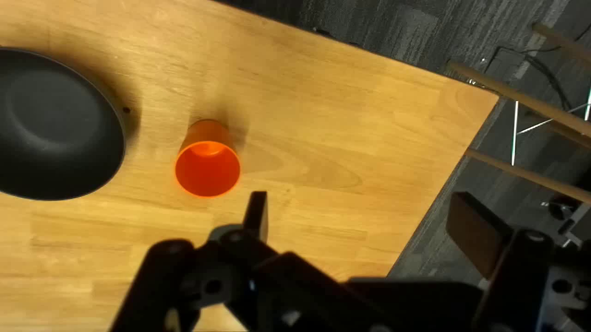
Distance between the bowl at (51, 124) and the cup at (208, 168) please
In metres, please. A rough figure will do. about 0.19 metres
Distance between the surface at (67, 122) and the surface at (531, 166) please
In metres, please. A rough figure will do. about 1.92 metres
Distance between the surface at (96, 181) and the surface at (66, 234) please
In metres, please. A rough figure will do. about 0.15 metres
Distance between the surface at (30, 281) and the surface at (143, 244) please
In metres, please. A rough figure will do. about 0.18 metres
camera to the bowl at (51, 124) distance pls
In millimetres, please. about 407 millimetres
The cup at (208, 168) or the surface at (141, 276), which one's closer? the surface at (141, 276)
